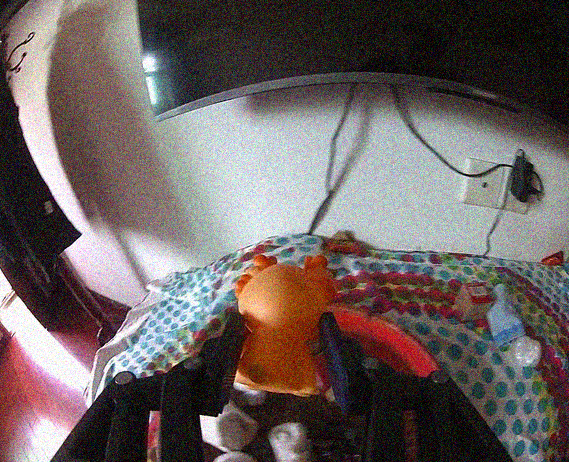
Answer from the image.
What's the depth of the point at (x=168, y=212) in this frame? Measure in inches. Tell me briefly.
23.1 in, roughly.
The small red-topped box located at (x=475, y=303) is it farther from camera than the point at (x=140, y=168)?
No.
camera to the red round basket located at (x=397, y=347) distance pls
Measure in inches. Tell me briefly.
10.1 in from the camera.
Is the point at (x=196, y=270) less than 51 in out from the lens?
Yes.
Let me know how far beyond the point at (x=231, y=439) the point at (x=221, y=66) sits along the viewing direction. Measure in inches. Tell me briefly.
Around 3.9 in, I think.
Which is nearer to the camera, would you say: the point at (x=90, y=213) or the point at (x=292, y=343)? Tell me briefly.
Going with the point at (x=292, y=343).
